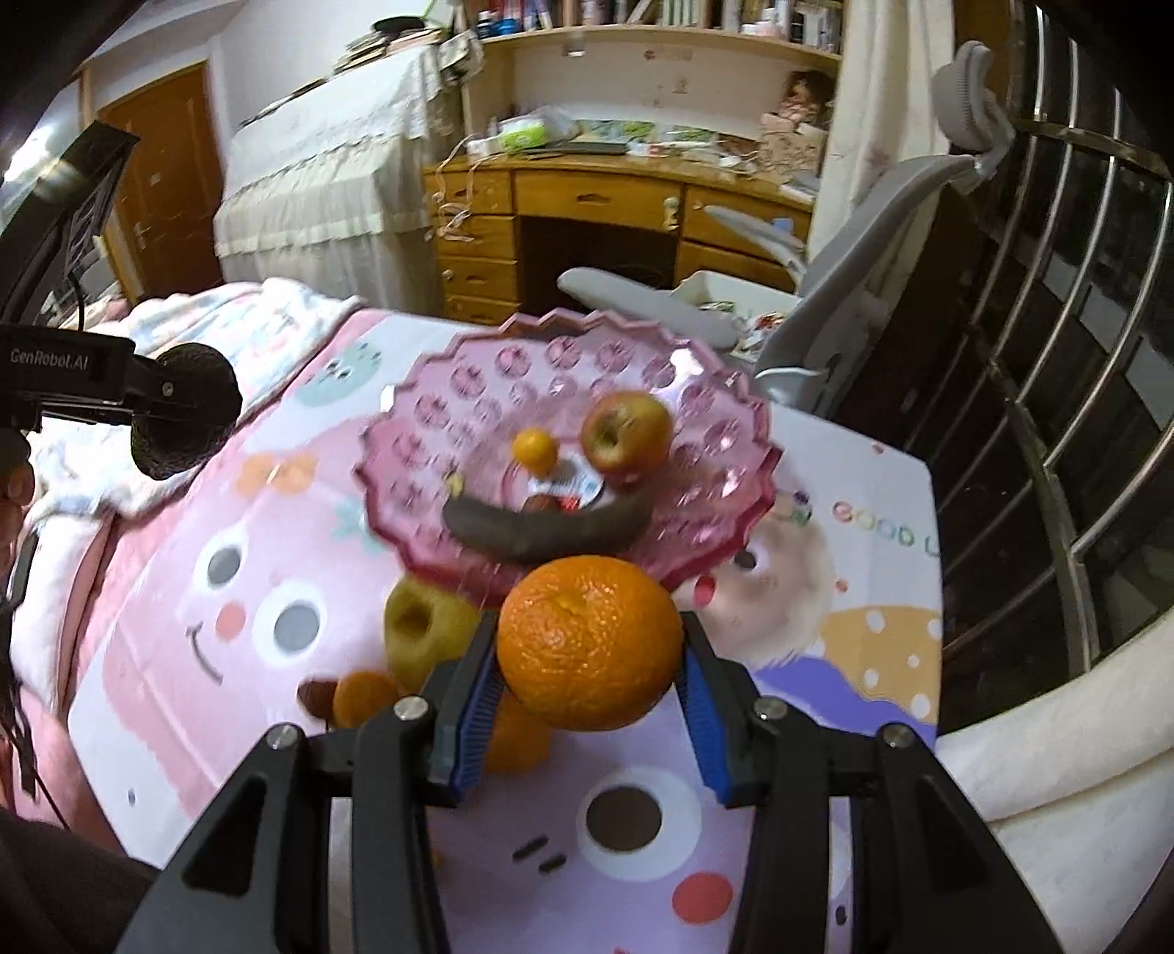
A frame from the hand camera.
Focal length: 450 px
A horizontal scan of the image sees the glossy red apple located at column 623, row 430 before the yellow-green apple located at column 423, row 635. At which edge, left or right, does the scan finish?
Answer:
Left.
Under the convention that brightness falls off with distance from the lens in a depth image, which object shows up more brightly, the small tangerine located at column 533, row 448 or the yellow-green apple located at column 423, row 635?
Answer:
The yellow-green apple.
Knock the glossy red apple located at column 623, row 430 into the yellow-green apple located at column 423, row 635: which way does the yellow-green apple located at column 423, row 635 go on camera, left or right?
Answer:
Left.
